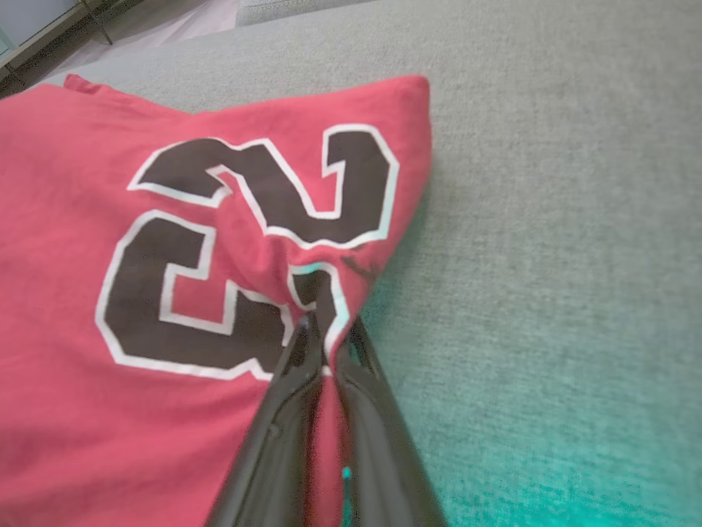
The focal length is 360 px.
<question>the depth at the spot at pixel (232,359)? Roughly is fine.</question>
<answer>~4 inches</answer>
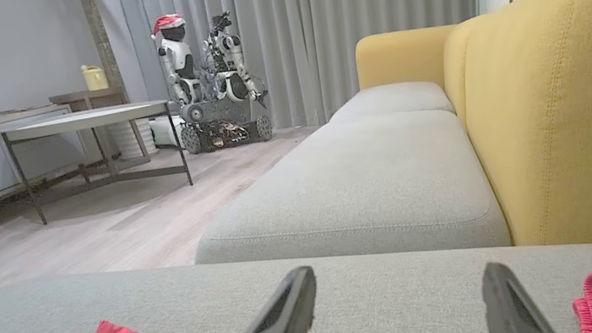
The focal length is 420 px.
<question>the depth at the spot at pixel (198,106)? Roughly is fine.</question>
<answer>~144 inches</answer>
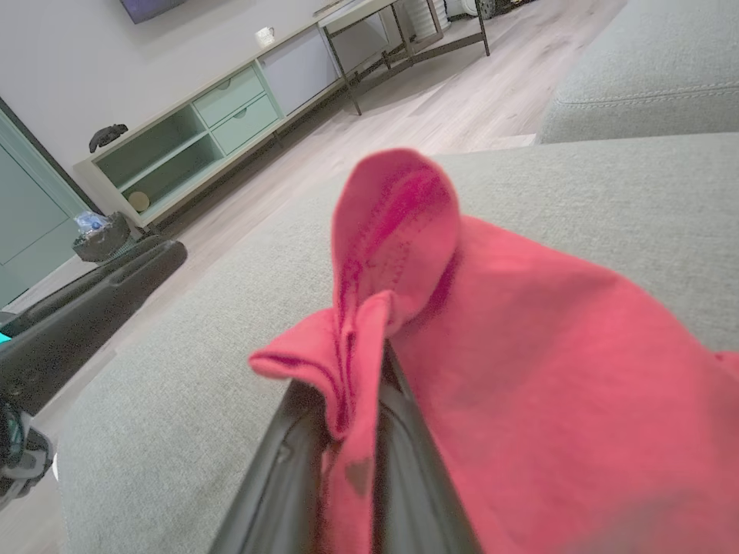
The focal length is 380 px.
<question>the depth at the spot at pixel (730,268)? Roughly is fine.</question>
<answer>~6 inches</answer>
